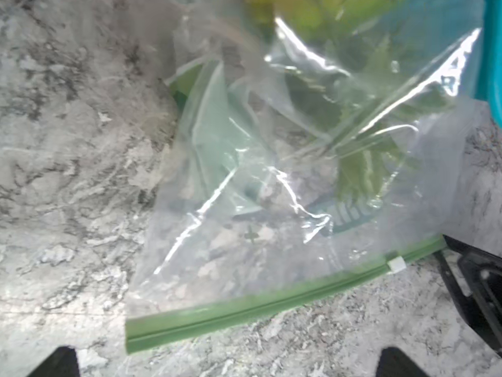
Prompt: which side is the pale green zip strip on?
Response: left

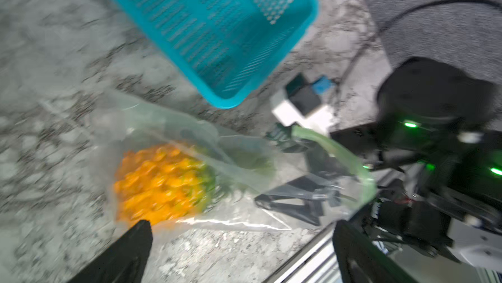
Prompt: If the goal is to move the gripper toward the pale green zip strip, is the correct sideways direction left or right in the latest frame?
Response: right

